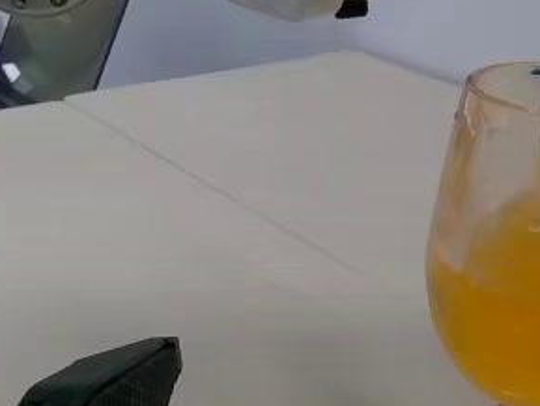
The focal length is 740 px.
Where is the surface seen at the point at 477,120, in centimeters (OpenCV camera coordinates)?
(5.0, -2.0, 17.5)

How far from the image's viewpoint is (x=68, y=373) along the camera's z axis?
0.081 meters

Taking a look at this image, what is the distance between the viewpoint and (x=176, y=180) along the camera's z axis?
22.80 inches

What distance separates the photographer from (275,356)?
364 millimetres

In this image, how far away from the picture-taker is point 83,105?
741mm

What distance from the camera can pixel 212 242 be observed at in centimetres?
48.2

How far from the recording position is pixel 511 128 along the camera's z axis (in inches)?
6.63

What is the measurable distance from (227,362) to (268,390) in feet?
0.098

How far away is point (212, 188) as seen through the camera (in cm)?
56.8

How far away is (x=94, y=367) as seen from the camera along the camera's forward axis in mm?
84

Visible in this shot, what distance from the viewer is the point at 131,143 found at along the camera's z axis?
652 millimetres

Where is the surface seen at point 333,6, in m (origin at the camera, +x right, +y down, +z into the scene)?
(0.018, -0.053, 0.205)

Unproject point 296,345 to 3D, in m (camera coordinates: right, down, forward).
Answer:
(0.013, 0.073, 0.374)
